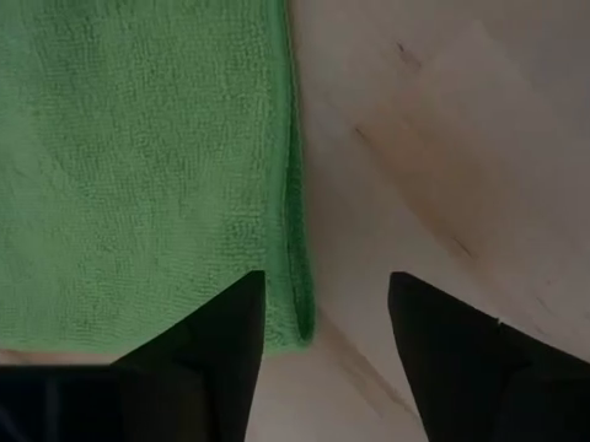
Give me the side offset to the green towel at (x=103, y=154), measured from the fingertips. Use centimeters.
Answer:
7.8 cm to the left
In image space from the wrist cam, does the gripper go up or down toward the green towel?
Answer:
up
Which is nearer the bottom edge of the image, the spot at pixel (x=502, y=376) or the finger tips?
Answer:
the spot at pixel (x=502, y=376)
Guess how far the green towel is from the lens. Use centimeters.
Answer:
approximately 13.7 cm
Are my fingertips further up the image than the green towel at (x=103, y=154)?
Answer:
no
